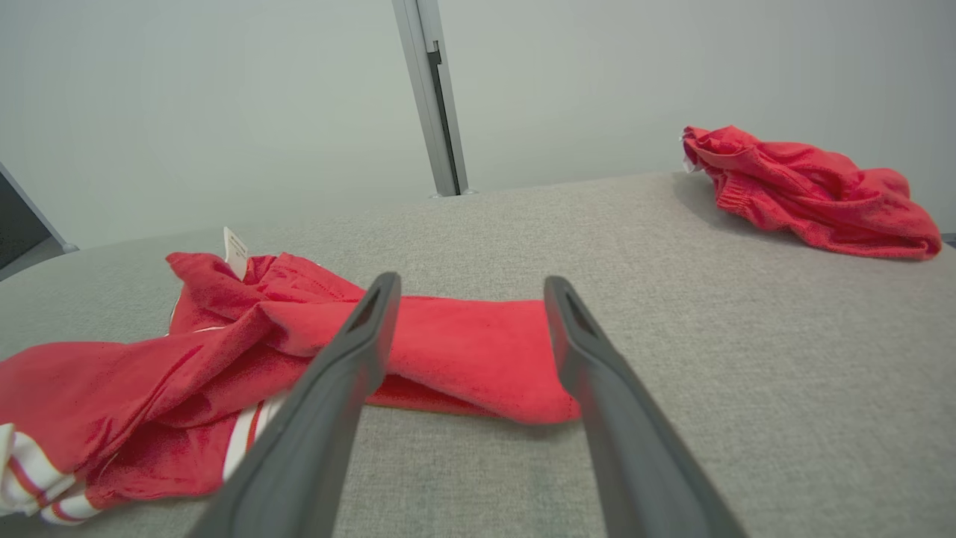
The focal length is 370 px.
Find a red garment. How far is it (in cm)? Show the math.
Position in the image: (806, 191)
Edges: (798, 237), (823, 150)
Apparent span = sqrt((823 - 798)^2 + (237 - 150)^2) = 91 px
True span: about 6.3 cm
Distance from the camera = focal length * true span / apparent span = 370 * 6.3 / 91 = 25.6 cm
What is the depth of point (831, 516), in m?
0.126
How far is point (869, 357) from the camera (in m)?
0.173
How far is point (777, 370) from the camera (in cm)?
17.5
